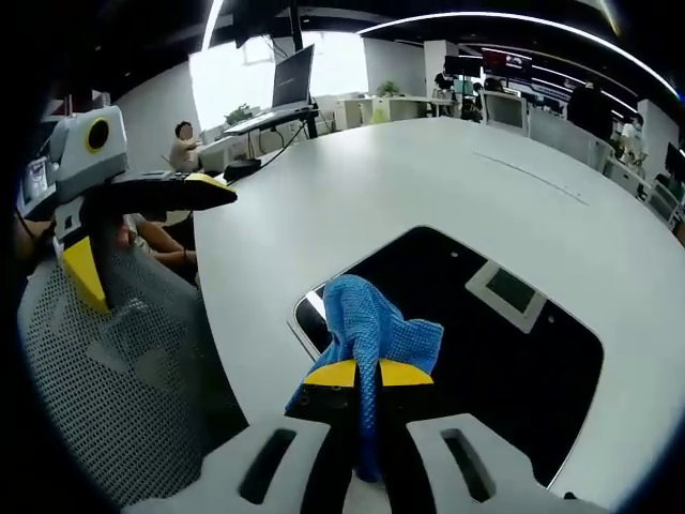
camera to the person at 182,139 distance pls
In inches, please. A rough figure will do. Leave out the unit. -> 86
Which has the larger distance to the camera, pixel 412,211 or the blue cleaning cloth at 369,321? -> pixel 412,211
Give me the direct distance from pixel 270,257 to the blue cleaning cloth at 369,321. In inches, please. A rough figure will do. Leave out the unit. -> 6
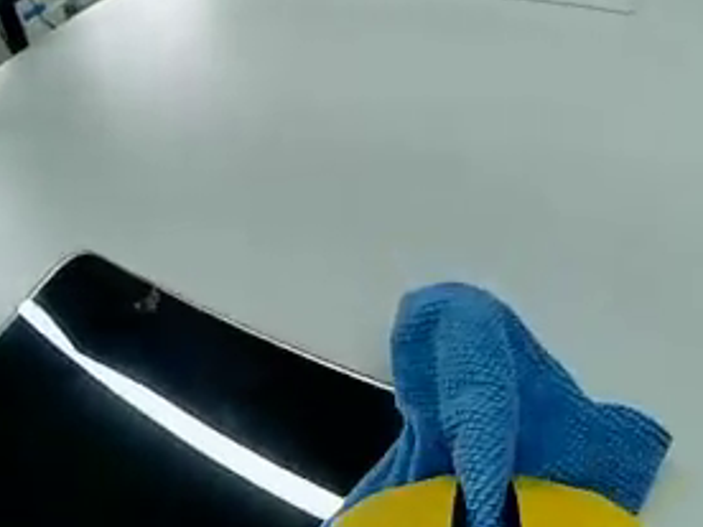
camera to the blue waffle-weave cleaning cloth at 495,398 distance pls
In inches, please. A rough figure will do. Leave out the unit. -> 4
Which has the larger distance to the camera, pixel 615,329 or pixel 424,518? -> pixel 615,329
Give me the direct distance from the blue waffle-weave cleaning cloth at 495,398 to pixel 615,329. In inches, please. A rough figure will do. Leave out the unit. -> 3
